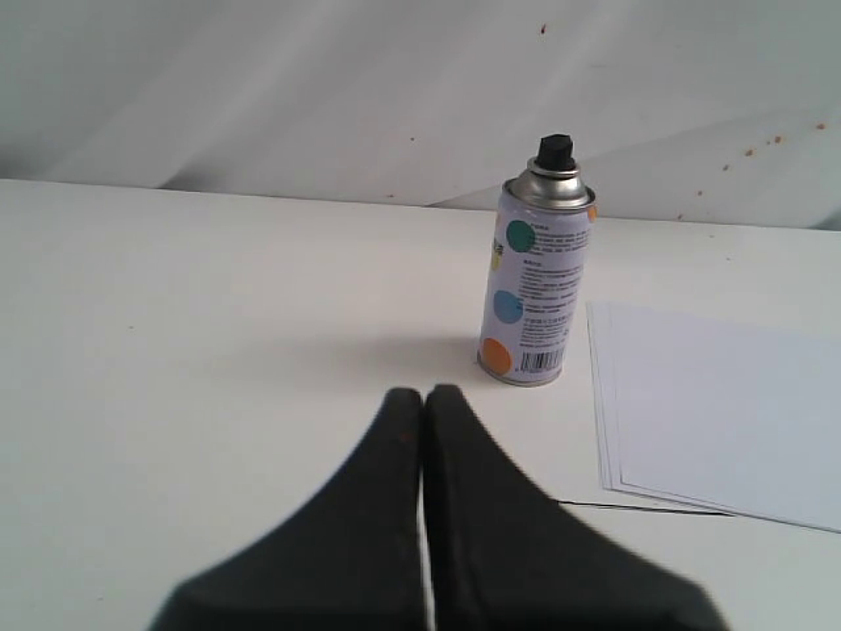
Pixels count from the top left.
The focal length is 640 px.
I'd like the real length of the spray can at <536, 289>, please.
17 centimetres
What does the spray can at <536, 289> measure across?
6 centimetres
